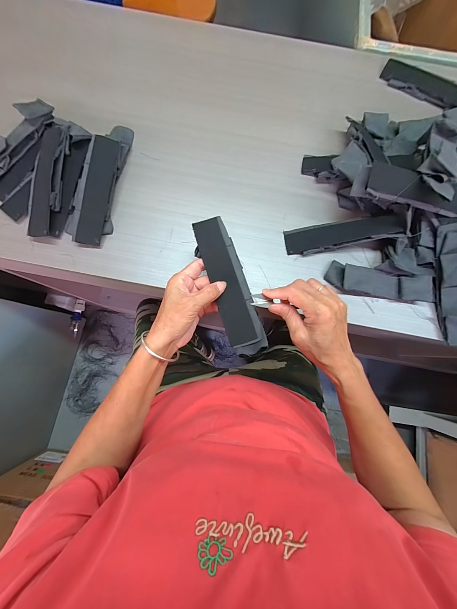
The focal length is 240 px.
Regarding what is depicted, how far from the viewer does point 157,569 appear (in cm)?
16.0

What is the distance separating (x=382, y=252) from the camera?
16.83 inches

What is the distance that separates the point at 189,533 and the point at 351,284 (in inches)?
14.98

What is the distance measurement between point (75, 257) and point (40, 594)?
1.333 ft

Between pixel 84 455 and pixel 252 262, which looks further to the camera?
pixel 252 262

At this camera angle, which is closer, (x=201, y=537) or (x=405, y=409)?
(x=201, y=537)

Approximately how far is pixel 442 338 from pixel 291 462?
0.351 meters

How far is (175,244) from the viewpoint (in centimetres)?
42.9

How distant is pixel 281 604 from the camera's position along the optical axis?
0.150 metres

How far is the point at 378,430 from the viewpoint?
0.289 metres

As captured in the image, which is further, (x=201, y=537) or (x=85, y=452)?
(x=85, y=452)

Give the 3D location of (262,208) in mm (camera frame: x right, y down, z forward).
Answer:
(65, -182, 451)

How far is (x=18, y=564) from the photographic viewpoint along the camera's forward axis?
15.6cm

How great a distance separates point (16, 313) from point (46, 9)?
770mm

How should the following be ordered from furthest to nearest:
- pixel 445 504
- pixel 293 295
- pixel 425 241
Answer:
pixel 445 504, pixel 425 241, pixel 293 295

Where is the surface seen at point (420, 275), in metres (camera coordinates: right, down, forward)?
(0.320, -0.049, 0.399)

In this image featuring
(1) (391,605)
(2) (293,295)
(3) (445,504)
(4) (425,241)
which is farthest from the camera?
(3) (445,504)

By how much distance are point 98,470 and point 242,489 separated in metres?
0.154

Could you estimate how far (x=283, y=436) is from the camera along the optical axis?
27.9 centimetres

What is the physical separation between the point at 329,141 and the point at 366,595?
0.604 meters

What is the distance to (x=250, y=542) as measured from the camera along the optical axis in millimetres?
180

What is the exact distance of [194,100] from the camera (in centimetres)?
58.5

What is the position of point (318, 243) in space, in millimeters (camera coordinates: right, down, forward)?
(157, -106, 416)
